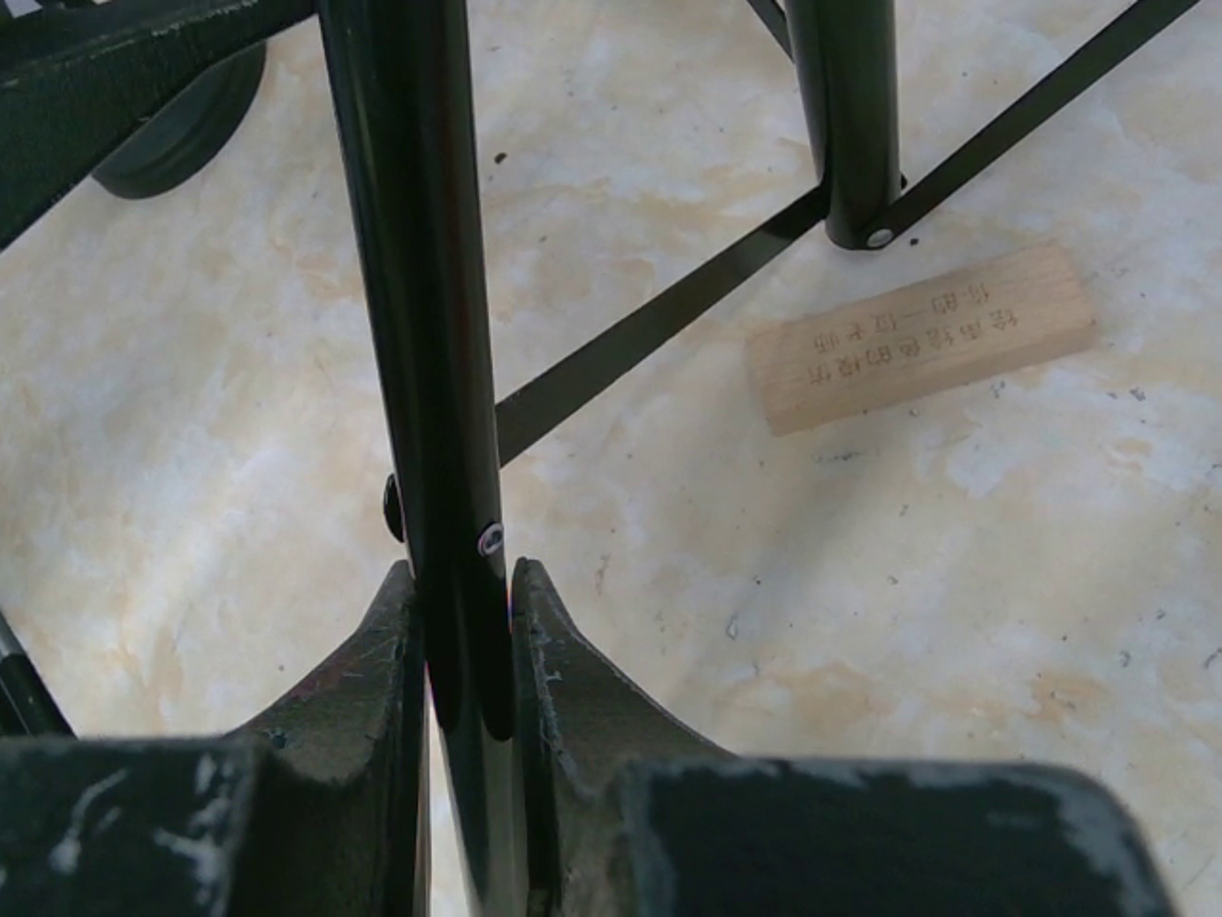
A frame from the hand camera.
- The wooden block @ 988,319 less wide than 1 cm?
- No
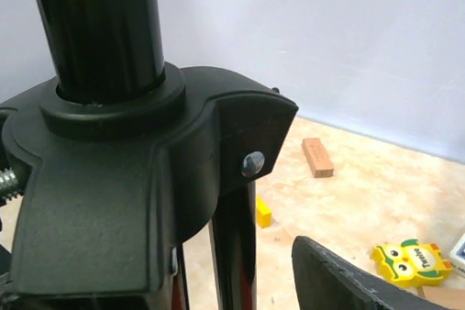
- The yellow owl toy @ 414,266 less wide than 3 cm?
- No
